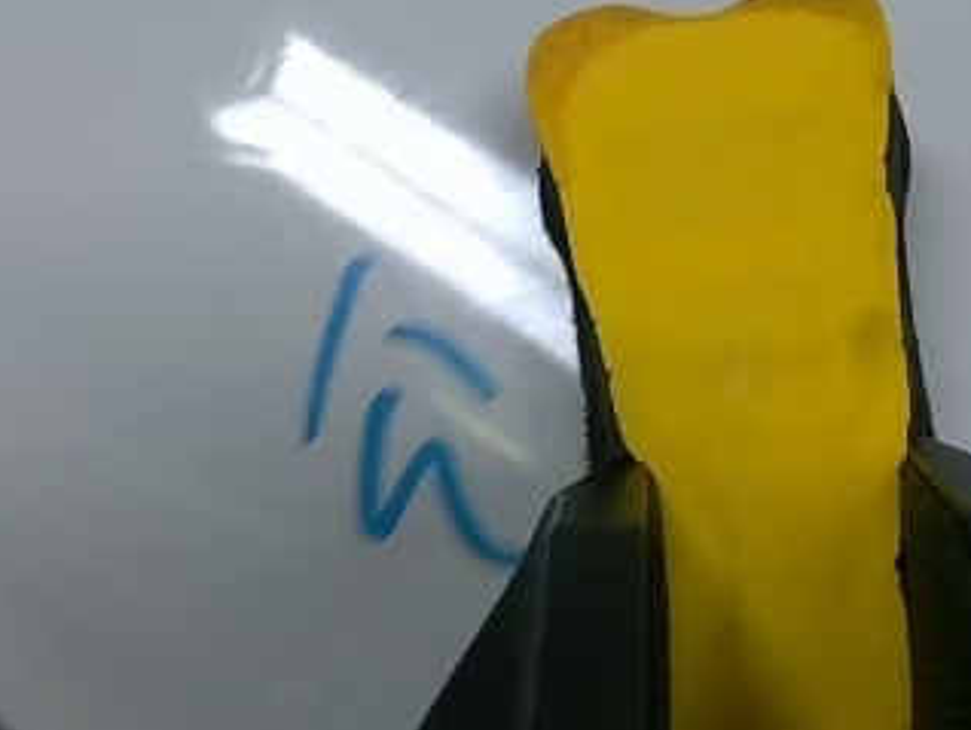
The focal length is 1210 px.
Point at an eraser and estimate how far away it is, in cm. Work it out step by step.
Pixel: (746, 432)
Edge pixels: (590, 407), (914, 364)
Apparent size = √((914 - 590)² + (407 - 364)²) = 327 px
True size ≈ 2.9 cm
Depth = focal length · true size / apparent size = 1210 · 2.9 / 327 = 10.7 cm
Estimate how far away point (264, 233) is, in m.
0.139
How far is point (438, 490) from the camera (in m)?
0.131
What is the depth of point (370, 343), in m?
0.135
